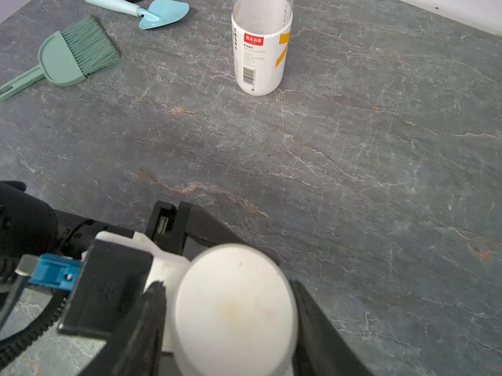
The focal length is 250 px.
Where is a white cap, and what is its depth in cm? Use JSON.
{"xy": [234, 311], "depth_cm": 7.7}
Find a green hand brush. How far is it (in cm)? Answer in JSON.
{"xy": [77, 51], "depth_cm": 40.8}
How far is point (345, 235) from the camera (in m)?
0.273
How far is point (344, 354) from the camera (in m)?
0.062
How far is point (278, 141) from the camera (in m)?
0.324
